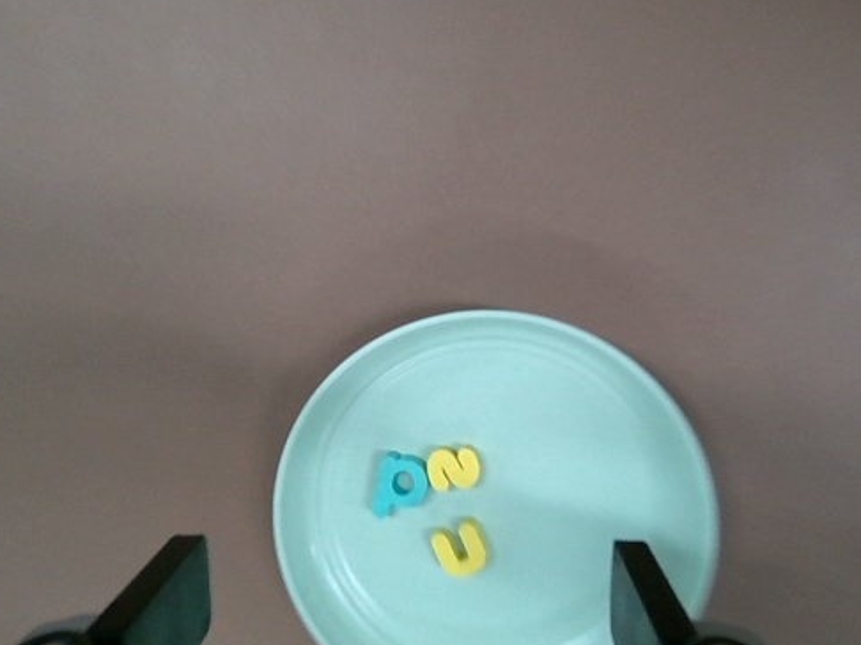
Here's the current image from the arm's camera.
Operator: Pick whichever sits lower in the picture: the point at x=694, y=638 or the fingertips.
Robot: In the picture, the point at x=694, y=638 appears lower than the fingertips.
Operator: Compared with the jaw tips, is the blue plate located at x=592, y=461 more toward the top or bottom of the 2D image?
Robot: The blue plate located at x=592, y=461 is closer to the top edge than the jaw tips.
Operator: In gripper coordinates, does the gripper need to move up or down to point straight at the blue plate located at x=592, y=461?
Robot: You'd move down.
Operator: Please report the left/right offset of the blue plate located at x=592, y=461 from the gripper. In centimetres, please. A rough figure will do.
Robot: About 7 centimetres to the right.
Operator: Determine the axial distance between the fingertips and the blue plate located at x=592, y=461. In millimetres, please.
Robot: Roughly 159 millimetres.
